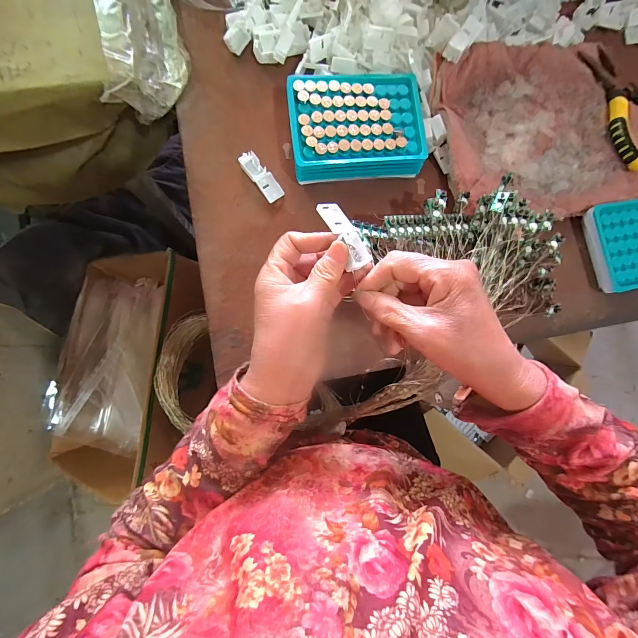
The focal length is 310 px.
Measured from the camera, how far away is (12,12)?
0.998 ft

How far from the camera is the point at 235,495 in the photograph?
24.0 cm

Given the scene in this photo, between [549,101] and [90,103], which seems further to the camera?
[549,101]

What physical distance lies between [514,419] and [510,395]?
0.073 feet

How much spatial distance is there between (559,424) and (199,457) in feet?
0.821

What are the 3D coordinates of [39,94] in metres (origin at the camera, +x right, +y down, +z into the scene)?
(-0.262, -0.210, 0.294)

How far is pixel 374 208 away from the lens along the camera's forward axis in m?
0.345

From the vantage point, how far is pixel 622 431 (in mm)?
217

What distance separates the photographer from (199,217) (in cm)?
32.7

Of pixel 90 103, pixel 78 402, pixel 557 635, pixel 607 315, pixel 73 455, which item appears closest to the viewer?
pixel 557 635

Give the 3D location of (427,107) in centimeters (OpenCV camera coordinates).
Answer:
(11.8, -23.0, 34.1)

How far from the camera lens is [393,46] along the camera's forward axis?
0.334 m

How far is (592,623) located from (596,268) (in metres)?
0.324

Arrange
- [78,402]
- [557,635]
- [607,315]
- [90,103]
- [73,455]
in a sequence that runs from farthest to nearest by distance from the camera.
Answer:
[73,455], [78,402], [607,315], [90,103], [557,635]

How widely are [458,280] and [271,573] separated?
200mm

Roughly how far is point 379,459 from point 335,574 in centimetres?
12.9

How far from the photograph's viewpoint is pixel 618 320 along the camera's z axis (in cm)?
34.4

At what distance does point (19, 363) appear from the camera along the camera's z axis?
2.041 feet

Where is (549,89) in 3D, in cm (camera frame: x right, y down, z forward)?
(26.3, -26.2, 35.9)

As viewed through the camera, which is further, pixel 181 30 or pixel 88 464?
pixel 88 464

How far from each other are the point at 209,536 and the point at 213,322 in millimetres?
179

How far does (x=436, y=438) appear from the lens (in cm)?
120.6
